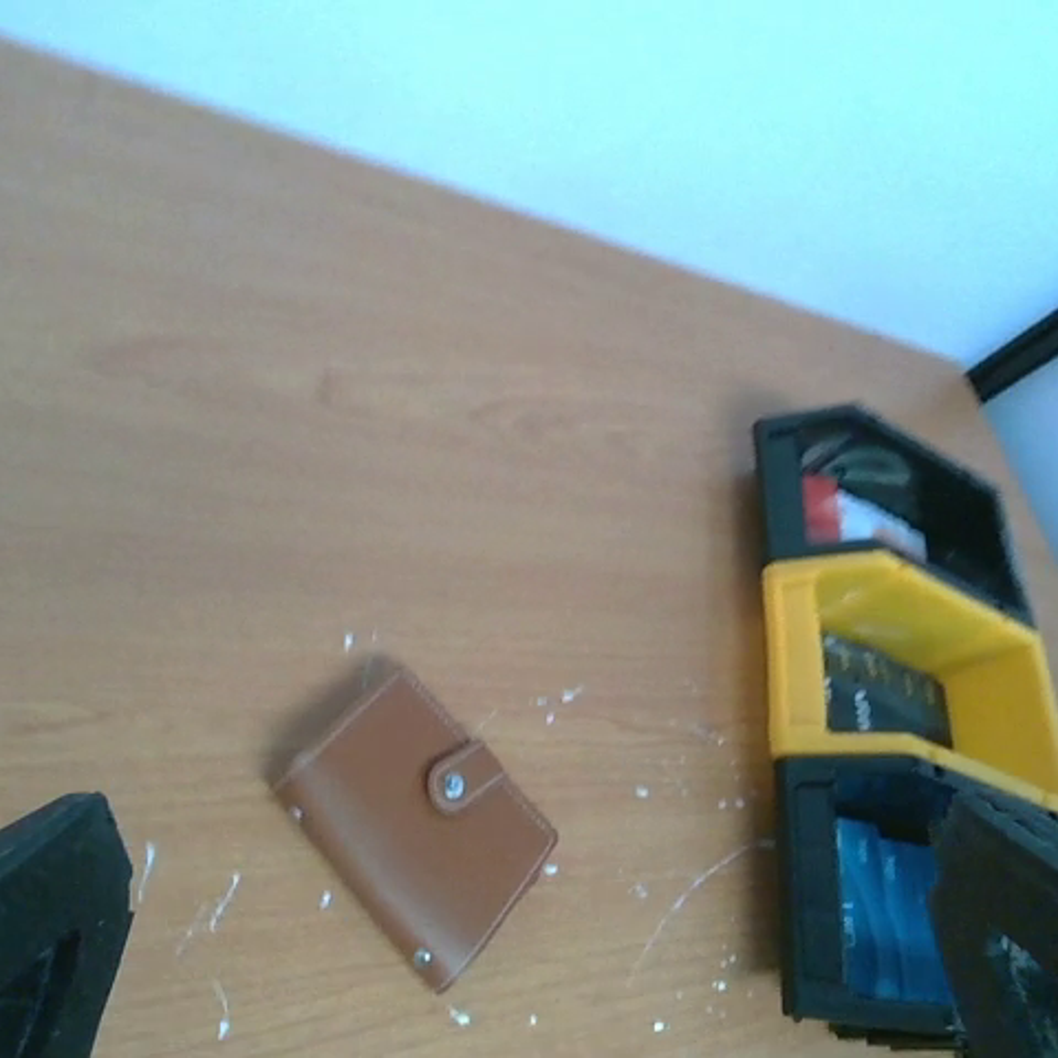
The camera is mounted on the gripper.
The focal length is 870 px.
Width across the brown cover located at (439, 865), please. In centimeters, please. To grasp the brown cover located at (439, 865), the gripper must open about 10.4 cm.
How far off is the brown cover located at (439, 865) from whoever took this picture, in centimeters? The brown cover located at (439, 865) appears at a camera distance of 34.1 cm.
